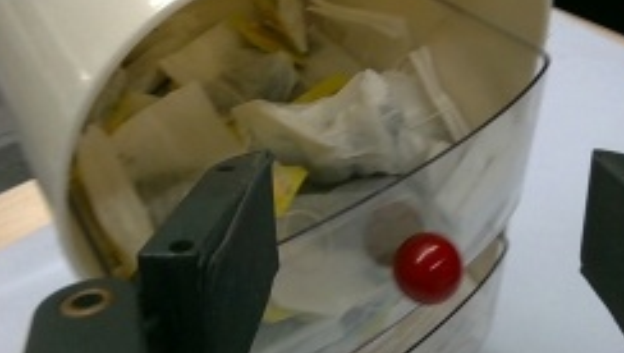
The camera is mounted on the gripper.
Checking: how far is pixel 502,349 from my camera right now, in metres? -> In camera coordinates, pixel 502,349 has a depth of 0.257 metres.
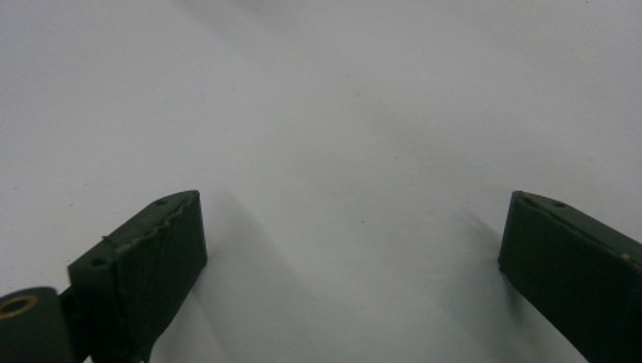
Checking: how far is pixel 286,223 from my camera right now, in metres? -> In camera coordinates, pixel 286,223 has a depth of 0.107 metres.
